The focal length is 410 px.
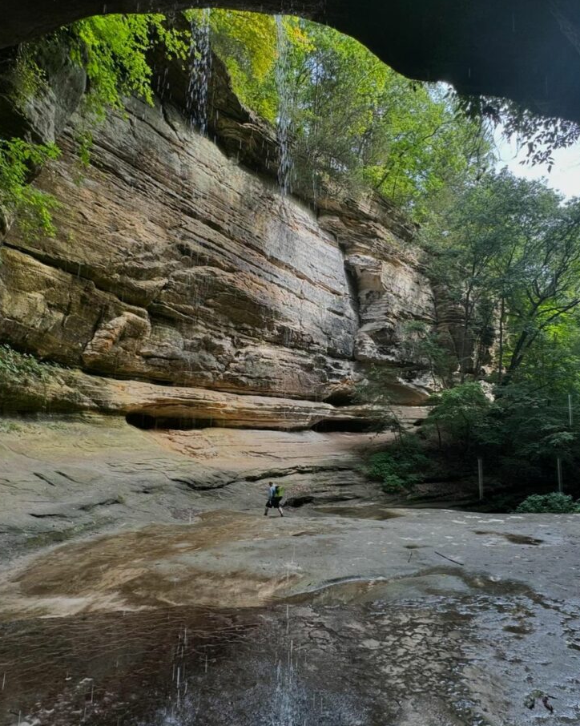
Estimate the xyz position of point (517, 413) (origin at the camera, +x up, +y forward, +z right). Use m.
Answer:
(-2.00, 15.77, 9.05)

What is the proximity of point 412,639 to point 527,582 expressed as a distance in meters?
2.17

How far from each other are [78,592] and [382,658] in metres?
3.55

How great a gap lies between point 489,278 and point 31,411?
62.8 ft

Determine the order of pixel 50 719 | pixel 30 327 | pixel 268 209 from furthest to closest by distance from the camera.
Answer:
pixel 268 209 > pixel 30 327 > pixel 50 719

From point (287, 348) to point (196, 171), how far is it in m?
7.22

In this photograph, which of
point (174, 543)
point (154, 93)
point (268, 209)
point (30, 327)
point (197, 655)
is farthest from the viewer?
point (268, 209)

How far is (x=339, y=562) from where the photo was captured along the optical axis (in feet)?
17.9

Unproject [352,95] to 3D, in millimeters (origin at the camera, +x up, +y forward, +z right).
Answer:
(13160, 20645, 3135)

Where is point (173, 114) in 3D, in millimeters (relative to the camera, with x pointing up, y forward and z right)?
(8605, 14715, -4023)

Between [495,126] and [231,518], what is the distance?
8888 millimetres

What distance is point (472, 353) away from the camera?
21783 millimetres

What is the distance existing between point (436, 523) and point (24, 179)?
10.9 metres

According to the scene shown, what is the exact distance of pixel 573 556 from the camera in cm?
567

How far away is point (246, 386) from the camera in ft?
50.1

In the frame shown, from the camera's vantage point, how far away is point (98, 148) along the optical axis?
1246 centimetres

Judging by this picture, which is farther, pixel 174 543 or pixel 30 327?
pixel 30 327

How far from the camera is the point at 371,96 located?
22048 mm

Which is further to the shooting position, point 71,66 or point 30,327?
point 30,327

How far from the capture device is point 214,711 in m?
2.42

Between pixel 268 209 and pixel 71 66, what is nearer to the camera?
pixel 71 66

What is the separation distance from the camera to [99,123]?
41.3ft

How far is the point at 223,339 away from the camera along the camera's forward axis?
49.0ft
